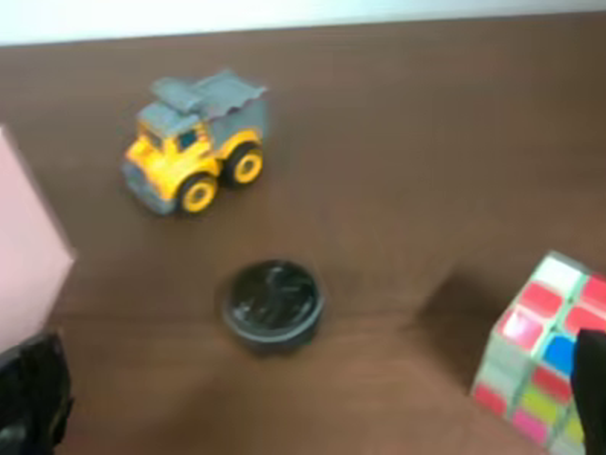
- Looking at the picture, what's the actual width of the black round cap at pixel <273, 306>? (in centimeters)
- 5.1 centimeters
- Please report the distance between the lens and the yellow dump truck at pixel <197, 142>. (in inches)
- 12.9 inches
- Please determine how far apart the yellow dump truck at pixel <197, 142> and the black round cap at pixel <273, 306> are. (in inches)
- 5.0 inches
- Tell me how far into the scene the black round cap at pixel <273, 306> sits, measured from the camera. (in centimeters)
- 25.8 centimeters
